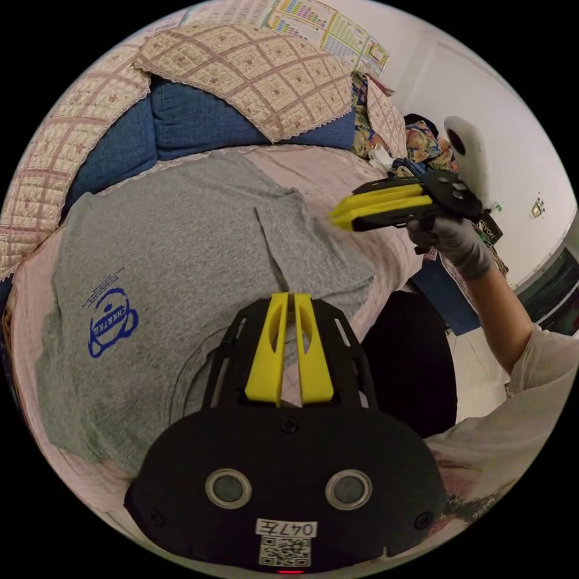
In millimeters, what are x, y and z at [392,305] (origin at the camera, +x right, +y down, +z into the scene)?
(209, 21, 316)

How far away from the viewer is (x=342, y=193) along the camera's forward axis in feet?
1.436

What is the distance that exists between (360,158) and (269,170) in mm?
856

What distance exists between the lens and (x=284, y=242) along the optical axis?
26.8 cm

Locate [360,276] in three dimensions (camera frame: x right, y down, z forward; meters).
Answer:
(0.116, -0.032, 0.275)

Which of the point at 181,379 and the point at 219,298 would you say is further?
the point at 219,298

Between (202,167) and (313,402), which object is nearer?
(313,402)

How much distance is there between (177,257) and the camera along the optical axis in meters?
0.212

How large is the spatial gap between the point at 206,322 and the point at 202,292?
41mm

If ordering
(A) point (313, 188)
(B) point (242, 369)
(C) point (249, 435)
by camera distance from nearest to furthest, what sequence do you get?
(C) point (249, 435)
(B) point (242, 369)
(A) point (313, 188)

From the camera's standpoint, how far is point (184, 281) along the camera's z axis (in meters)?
0.200

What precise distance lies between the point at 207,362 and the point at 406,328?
333 millimetres

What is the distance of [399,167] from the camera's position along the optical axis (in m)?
0.679

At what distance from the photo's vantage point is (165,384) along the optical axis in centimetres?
14.1

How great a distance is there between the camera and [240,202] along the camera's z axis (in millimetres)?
297

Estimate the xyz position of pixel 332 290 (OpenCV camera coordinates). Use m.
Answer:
(0.060, -0.007, 0.248)

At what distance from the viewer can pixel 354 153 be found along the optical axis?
869 millimetres

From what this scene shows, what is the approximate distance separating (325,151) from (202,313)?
91.5cm

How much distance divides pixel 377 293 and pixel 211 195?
15.33 inches

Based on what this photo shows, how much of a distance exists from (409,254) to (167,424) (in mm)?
618

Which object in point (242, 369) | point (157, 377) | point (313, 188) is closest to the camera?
point (242, 369)

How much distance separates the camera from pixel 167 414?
12.8 centimetres

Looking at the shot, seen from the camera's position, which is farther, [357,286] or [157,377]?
[357,286]
